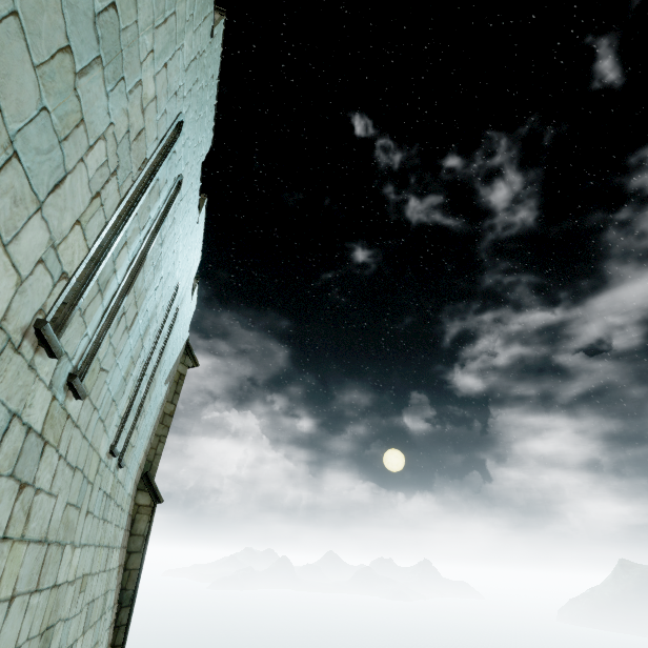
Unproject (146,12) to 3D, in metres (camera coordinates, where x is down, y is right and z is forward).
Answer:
(-2.68, -1.54, 2.84)

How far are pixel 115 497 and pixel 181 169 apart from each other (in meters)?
5.93

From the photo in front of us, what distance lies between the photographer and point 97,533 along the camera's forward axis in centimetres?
514

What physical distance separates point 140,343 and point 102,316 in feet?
6.77

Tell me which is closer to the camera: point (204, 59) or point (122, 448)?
point (204, 59)

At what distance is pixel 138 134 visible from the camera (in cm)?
333

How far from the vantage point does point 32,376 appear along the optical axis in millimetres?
2440

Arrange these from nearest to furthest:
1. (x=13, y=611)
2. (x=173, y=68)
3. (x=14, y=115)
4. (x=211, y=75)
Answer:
(x=14, y=115), (x=13, y=611), (x=173, y=68), (x=211, y=75)

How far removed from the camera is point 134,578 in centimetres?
864

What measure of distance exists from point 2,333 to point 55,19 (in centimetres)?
182

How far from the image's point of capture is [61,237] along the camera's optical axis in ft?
8.09

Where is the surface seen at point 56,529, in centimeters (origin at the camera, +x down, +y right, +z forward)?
(203, -267, 333)

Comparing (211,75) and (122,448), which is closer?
(211,75)

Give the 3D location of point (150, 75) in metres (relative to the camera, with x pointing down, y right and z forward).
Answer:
(-2.45, -1.72, 3.26)

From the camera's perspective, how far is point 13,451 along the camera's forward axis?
7.62 feet

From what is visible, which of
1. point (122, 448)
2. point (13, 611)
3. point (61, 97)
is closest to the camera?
point (61, 97)

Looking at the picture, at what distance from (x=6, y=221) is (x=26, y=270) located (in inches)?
15.5

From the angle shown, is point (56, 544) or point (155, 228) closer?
point (56, 544)

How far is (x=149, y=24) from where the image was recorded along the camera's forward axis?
2.95 meters

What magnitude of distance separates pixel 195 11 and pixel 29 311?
161 inches

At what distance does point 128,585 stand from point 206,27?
1182 centimetres

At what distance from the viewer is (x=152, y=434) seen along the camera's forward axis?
9.46 m

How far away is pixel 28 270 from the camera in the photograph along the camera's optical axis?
2.19 m
